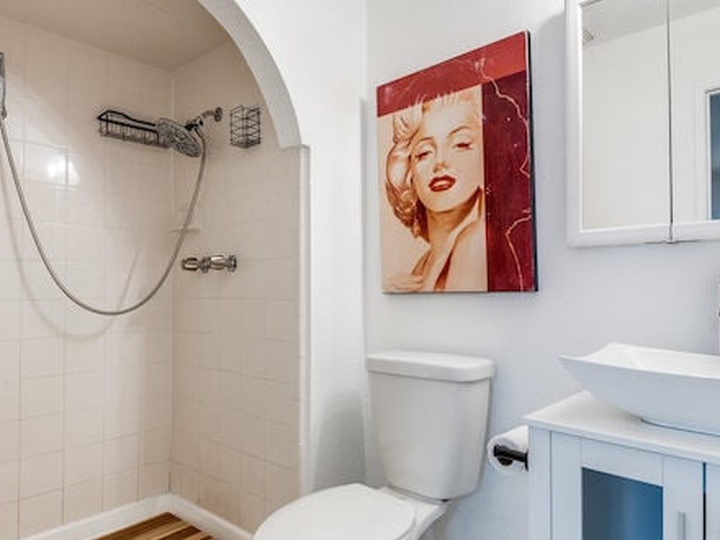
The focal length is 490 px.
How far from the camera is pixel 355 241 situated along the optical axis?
1834 mm

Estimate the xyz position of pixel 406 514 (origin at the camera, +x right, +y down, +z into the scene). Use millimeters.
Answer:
(120, 631, 1234)

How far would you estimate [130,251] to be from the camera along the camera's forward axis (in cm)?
225

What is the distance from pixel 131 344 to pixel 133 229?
1.71ft

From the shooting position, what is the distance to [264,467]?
183cm

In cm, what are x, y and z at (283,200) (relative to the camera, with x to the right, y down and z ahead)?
(-27, -25, 180)

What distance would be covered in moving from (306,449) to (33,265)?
1.31 meters

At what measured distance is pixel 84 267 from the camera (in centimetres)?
210

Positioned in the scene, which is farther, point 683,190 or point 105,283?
point 105,283

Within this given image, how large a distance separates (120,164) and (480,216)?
164 cm

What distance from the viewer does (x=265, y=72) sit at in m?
1.63

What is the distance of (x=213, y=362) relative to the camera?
6.94 feet

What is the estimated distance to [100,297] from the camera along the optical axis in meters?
2.14

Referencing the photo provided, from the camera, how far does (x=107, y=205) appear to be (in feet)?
7.20

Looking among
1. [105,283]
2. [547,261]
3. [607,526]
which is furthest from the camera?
[105,283]

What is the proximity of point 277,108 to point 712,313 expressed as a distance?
1.38m

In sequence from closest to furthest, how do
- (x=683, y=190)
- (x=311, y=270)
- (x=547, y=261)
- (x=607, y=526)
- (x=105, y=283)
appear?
(x=607, y=526) → (x=683, y=190) → (x=547, y=261) → (x=311, y=270) → (x=105, y=283)

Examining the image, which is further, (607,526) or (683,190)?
(683,190)

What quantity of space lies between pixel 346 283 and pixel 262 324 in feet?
1.19

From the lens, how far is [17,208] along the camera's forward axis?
194cm

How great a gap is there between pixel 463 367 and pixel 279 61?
111cm

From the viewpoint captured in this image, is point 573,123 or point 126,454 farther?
point 126,454

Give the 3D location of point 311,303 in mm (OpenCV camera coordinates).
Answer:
(-163, 117, 1672)
